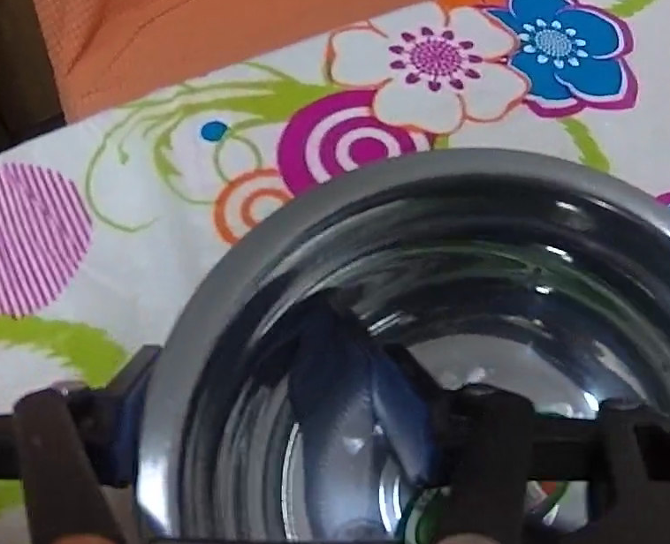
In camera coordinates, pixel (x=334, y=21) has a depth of 22.9 in.
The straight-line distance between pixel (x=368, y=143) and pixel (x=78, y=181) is 3.6 in.
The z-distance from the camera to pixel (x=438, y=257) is 5.8 in.
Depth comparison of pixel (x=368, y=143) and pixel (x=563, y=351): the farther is pixel (x=368, y=143).
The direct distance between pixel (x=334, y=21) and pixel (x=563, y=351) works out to 19.6 in.
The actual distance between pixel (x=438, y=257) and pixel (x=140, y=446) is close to 3.0 in.
